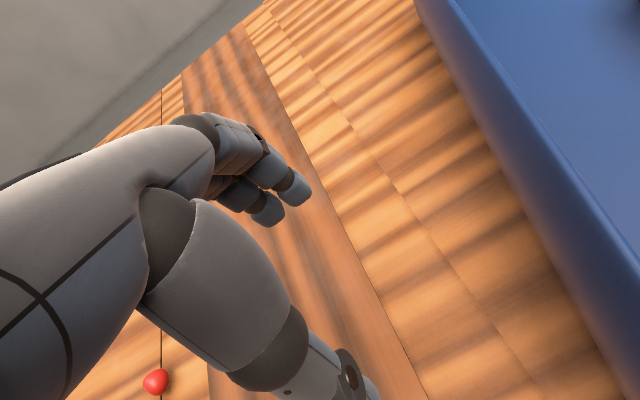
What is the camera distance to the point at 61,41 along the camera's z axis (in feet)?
6.888

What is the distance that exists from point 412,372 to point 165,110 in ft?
2.267

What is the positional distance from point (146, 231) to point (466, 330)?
0.229m

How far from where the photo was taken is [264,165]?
15.5 cm

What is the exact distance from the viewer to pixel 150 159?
7.6 cm

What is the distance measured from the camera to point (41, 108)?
2314 millimetres

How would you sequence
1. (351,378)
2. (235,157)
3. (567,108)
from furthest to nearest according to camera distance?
(567,108) → (235,157) → (351,378)

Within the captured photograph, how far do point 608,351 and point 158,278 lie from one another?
213mm

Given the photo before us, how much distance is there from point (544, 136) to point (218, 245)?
132mm

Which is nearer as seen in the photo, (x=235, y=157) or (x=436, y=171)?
(x=235, y=157)

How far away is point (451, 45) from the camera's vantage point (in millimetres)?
261

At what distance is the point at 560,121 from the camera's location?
265 millimetres

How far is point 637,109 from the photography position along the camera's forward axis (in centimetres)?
24.1

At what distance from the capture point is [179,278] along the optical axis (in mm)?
66

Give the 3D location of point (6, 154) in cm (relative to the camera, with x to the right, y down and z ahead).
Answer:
(-224.4, -32.6, 244.2)

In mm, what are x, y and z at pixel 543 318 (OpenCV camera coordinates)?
(139, 74, 212)

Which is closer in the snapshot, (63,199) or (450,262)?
(63,199)

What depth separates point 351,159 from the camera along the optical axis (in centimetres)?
36.8

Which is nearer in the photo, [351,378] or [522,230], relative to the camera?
[351,378]

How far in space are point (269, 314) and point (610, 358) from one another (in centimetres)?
19.2

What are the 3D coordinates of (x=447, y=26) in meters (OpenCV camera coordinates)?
(0.091, -0.124, 0.244)

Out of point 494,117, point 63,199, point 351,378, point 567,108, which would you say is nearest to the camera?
point 63,199

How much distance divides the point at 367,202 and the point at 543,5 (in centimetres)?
25.7
